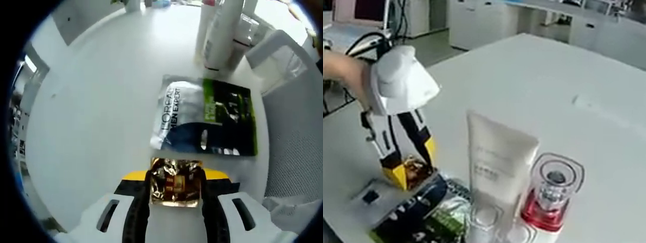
**Question:** Measure how far pixel (607, 211) and the white tube @ (497, 163) are from each other. A rough figure will do.
**Answer:** 0.25 m

**Question:** Of pixel (514, 102) and pixel (567, 196), which lies nearer to the camera?
**Answer:** pixel (567, 196)

**Question:** which one closer to camera, pixel (431, 5) or the white tube @ (497, 163)?
**Answer:** the white tube @ (497, 163)

**Question:** Pixel (516, 18) is how far from the camera? A rough figure will do.
**Answer:** 2.80 m

**Question:** What distance is pixel (607, 211) from the camera at? A rough figure will do.
**Answer:** 0.33 m

